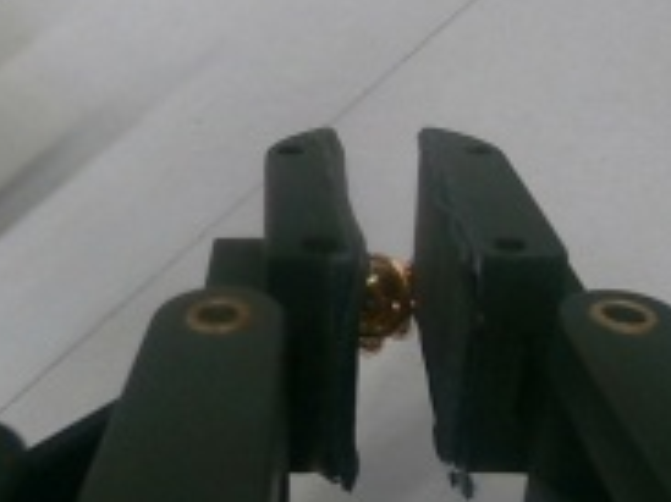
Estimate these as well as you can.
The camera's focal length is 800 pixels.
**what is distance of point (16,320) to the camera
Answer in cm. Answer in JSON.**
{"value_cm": 14.8}

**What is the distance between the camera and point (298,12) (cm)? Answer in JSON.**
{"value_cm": 17.9}

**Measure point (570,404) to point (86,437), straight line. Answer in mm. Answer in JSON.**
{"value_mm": 45}

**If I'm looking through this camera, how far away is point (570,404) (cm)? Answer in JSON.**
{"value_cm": 7.4}

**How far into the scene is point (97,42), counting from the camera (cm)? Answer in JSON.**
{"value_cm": 18.0}

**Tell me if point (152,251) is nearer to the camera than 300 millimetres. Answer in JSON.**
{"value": true}

